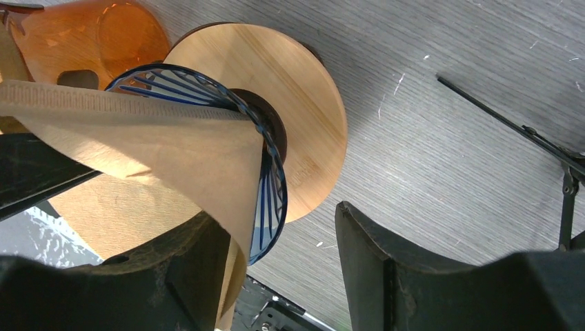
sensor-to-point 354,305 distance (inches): 4.2
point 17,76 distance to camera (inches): 5.8
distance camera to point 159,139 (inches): 3.4
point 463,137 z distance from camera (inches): 8.9
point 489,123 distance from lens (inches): 8.5
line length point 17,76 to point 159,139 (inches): 4.8
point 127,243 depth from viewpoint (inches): 5.5
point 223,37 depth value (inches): 5.9
